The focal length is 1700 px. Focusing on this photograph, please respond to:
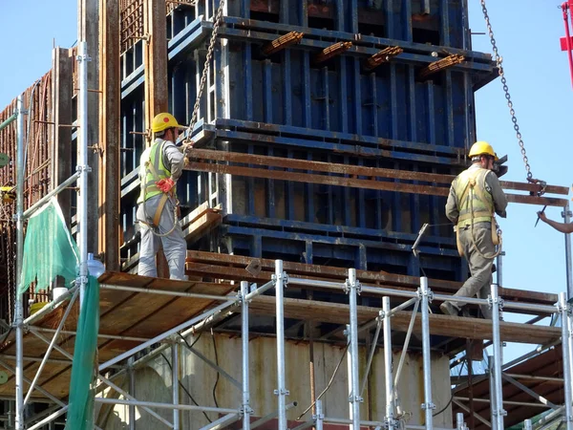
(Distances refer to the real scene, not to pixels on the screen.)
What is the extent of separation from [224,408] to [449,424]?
4.27 metres

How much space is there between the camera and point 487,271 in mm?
25719

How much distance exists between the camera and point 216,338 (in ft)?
84.7

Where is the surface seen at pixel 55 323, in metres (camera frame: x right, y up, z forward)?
(-3.28, -1.54, 24.17)

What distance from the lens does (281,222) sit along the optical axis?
26734 mm

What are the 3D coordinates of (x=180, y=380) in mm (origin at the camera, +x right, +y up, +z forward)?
(-1604, -2518, 25797)

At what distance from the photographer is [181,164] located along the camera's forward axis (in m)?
24.2

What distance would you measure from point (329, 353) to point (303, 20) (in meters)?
5.58

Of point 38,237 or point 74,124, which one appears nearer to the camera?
point 38,237

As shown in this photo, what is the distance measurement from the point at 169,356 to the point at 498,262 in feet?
19.1

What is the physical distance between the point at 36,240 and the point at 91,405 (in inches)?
109

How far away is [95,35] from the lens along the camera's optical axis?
28.6 meters

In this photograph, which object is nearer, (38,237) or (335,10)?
(38,237)

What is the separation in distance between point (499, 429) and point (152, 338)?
522 centimetres

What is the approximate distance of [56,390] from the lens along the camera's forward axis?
26.9 metres

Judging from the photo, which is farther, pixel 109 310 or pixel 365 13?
pixel 365 13

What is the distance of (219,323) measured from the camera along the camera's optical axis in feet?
84.1

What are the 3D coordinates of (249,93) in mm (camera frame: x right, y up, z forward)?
(-591, 1956, 27266)

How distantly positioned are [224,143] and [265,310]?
11.6 feet

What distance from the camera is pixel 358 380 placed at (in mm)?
24891

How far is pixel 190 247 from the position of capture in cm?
2728
